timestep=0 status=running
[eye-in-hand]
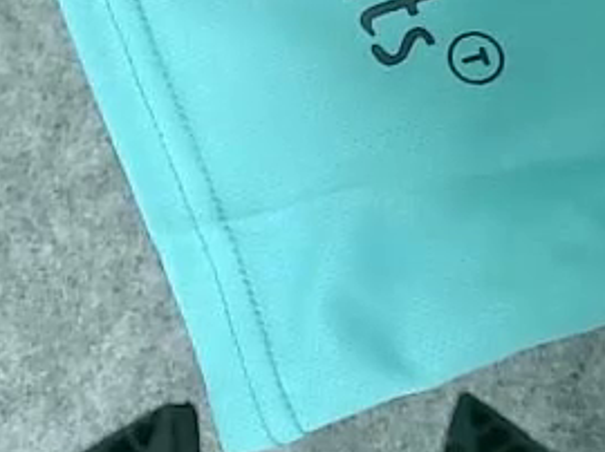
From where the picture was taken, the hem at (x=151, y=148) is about 22 cm away.
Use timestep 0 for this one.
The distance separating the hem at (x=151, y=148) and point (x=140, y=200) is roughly 1 cm.
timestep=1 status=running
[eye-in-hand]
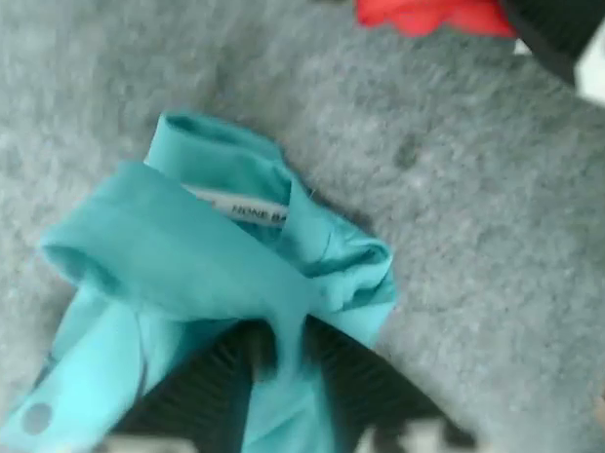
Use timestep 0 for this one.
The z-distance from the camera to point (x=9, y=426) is 23 cm.
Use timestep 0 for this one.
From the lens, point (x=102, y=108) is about 22 cm away.
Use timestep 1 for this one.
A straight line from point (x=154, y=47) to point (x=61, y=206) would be 6 cm long.
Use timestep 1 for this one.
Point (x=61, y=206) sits 15 cm from the camera.
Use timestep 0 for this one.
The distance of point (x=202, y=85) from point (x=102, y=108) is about 2 cm.
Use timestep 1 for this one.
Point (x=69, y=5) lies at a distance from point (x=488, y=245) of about 15 cm.
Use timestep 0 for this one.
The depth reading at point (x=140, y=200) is 22 cm.
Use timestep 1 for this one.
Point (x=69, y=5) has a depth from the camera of 12 cm.
